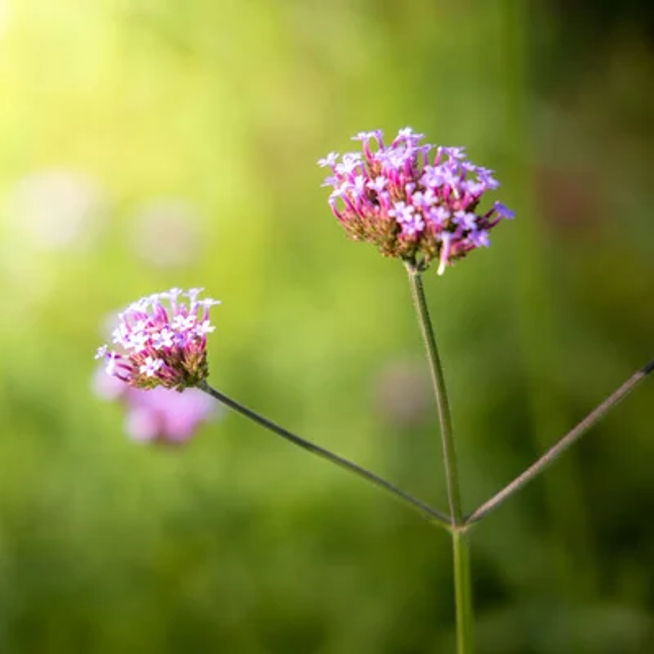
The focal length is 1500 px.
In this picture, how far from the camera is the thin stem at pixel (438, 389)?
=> about 223 mm
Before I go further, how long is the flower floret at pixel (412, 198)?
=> about 32 mm
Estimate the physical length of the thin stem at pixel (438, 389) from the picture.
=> about 39 mm
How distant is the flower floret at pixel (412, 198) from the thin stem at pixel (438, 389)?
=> about 34 mm
